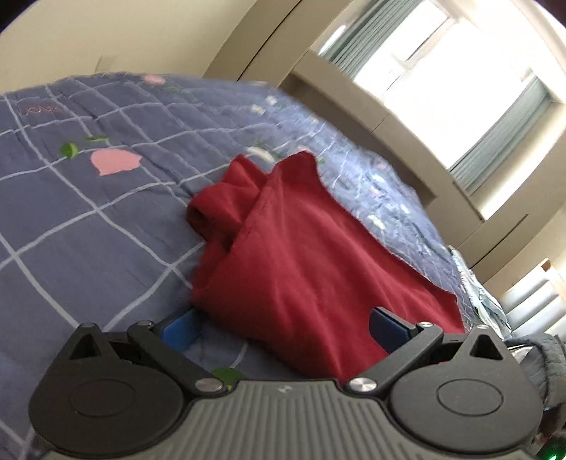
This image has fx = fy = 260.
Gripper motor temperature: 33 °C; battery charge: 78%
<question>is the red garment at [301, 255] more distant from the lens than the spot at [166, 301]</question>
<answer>Yes</answer>
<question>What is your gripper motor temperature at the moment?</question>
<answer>33 °C</answer>
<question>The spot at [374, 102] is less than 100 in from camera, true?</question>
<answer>Yes</answer>
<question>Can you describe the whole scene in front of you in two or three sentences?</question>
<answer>A crumpled red piece of fabric, probably a garment, lies on a blue patterned cover with pale lines that looks like a bedspread. My open dark gripper with blue pads is at the bottom of the view. Behind are pale walls and a bright window, and the view is tilted.</answer>
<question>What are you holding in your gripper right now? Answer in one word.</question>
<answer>Nothing</answer>
